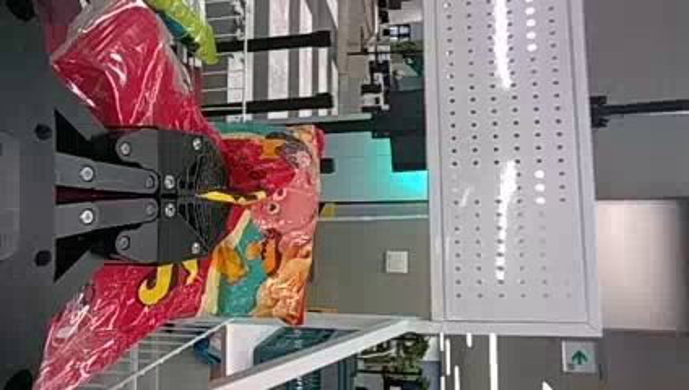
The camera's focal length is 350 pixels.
> Give me the range from the camera to the white pegboard at (520, 244). Measure in cm. Number only.
42
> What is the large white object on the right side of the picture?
A white perforated panel
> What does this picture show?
A black robotic gripper is holding a shiny, colorful bag in front of a white panel full of small holes.
> i need the depth for the spot at (416, 277)
Measure in cm. Number only.
195
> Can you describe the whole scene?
The view appears turned on its side, with a black gripper on the left grasping a glossy red bag with colorful cartoon-like artwork. A white panel with rows of holes stands to the right, and white wire racks can be seen around the bag. Behind them are grey walls, a small green sign with an arrow and some green plants.
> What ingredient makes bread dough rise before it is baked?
Yeast
